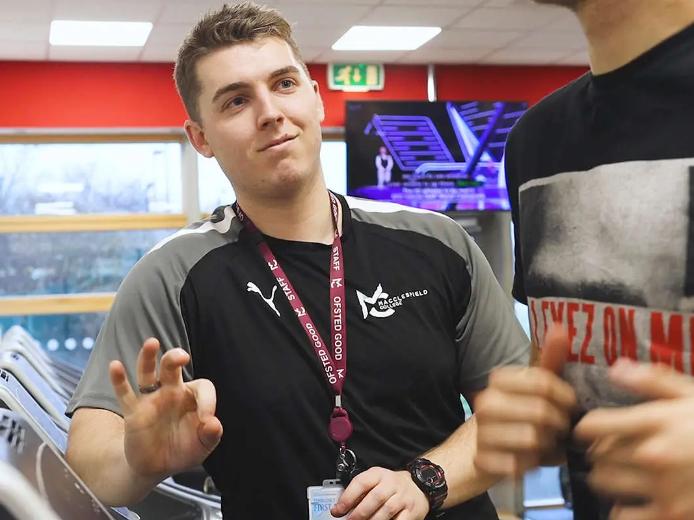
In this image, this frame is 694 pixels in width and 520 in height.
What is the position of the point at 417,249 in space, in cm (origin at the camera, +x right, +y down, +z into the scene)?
(15, -2, 175)

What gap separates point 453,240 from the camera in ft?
5.85

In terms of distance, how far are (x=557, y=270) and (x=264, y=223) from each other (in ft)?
2.73

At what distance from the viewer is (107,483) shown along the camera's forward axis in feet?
4.77

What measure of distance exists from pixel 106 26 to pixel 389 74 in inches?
92.4

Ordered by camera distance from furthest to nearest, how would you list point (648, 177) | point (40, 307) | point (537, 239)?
point (40, 307) → point (537, 239) → point (648, 177)

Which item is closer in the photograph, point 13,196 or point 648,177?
point 648,177

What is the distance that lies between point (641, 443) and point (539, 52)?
613cm

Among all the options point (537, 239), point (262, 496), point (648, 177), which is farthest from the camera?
point (262, 496)

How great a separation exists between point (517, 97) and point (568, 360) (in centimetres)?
605

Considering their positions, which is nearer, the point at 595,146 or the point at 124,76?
the point at 595,146

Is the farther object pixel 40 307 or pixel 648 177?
pixel 40 307

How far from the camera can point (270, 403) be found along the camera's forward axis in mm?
1543

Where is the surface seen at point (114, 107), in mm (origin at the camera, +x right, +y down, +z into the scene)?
(-1769, -1162, 6132)

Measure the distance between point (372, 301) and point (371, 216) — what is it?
25 centimetres

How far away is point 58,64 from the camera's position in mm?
6049

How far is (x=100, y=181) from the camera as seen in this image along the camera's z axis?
6.29 metres

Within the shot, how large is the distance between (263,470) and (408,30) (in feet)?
14.9

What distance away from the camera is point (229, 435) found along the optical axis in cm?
157

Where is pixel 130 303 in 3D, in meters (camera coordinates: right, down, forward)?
(-0.43, 0.09, 1.61)

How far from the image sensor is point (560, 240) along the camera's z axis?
1043 mm

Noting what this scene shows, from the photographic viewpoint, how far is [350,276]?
1699 mm

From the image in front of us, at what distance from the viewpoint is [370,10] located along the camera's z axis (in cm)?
505
